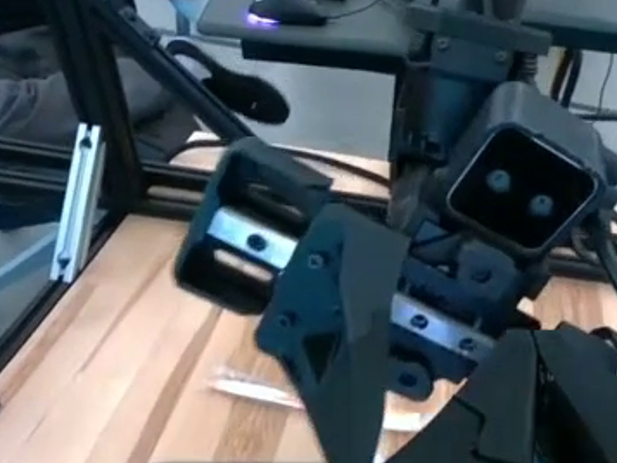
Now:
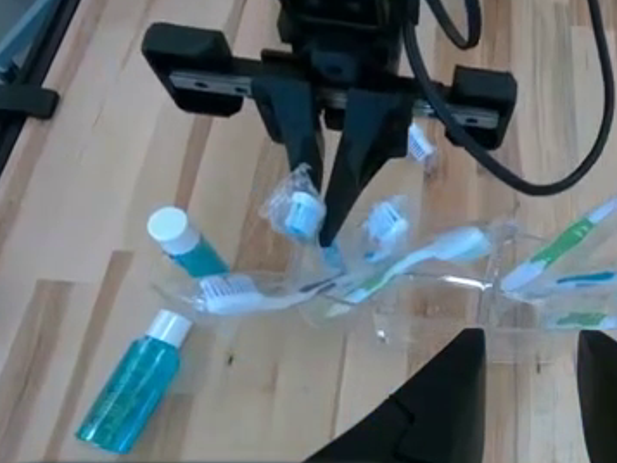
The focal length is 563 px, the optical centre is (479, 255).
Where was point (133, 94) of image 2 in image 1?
[83, 404]
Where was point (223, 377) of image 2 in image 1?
out of view
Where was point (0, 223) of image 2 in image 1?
out of view
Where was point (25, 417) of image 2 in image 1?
out of view
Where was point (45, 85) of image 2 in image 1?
out of view
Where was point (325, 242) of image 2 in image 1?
out of view
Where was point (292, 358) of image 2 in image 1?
out of view
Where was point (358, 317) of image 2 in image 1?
out of view
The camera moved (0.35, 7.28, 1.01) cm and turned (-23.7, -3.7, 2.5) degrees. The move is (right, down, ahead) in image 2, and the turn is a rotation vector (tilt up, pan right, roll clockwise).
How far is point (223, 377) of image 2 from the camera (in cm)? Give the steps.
Match in image 1: out of view, so can't triangulate
Depth by eye ≈ 37.5 cm
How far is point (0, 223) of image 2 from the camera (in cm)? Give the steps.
Match in image 1: out of view, so can't triangulate
Depth by eye ≈ 40.3 cm
